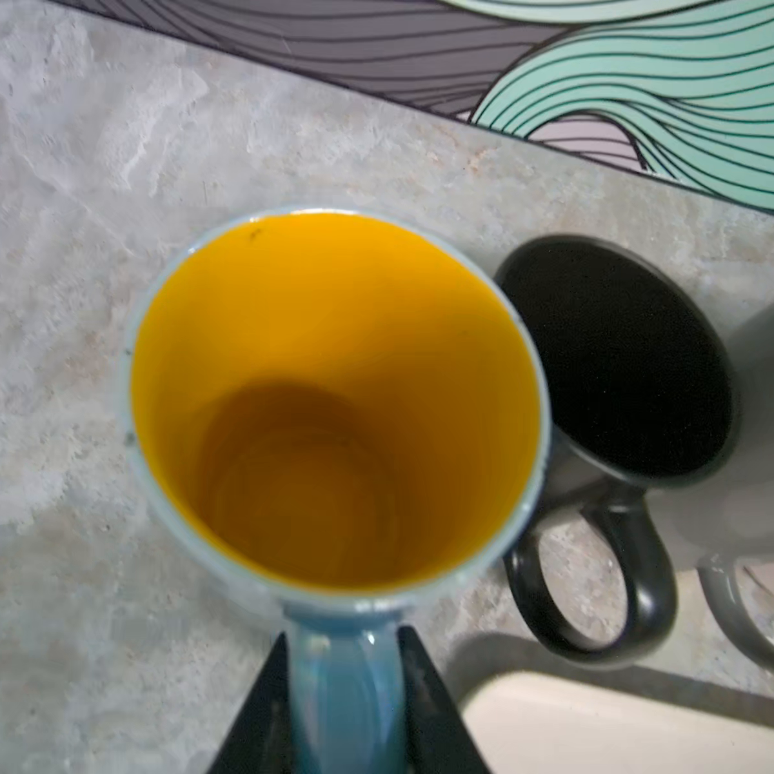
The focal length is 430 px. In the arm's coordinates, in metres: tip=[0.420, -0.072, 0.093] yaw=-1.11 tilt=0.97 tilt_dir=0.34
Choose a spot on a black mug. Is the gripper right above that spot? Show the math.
Black mug: at (630, 347)
Spot straight below the gripper: (345, 640)
Error right in the image ≈ 0.109 m
Error up in the image ≈ 0.089 m
Image right, in the arm's axes = (cos(yaw), sin(yaw)) = (cos(-1.11), sin(-1.11)) = (0.445, -0.896)
Image up, in the arm's axes = (-sin(yaw), cos(yaw)) = (0.896, 0.445)
Move = error right × image right + error up × image up = 0.109 × (0.445, -0.896) + 0.089 × (0.896, 0.445) = (0.128, -0.058) m
Target = tip + move = (0.420, -0.072) + (0.128, -0.058) = (0.548, -0.130) m
Distance to move = √(0.128² + (-0.058)²) = 0.141 m
Lined up (within 0.02 m)? 0.141 ≥ 0.02, so no
